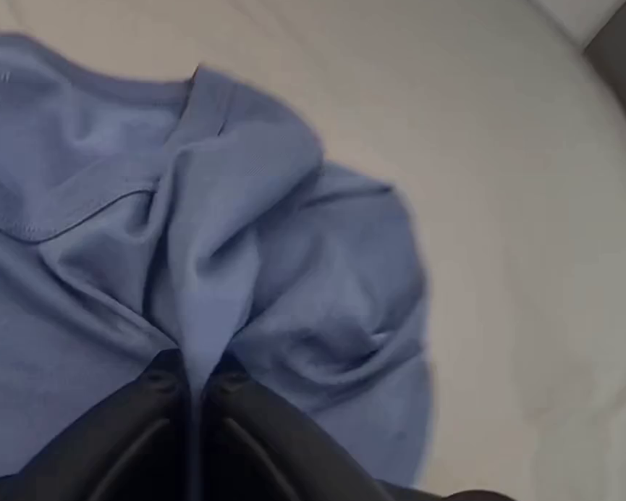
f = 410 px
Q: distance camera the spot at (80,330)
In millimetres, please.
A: 119 millimetres.
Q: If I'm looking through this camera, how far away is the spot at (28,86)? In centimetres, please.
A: 12.8 centimetres.
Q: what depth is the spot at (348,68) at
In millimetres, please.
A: 272 millimetres.
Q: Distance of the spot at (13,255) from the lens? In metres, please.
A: 0.113 metres.
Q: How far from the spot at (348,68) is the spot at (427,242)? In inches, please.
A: 5.2 inches.
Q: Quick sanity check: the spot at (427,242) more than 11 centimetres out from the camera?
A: Yes.
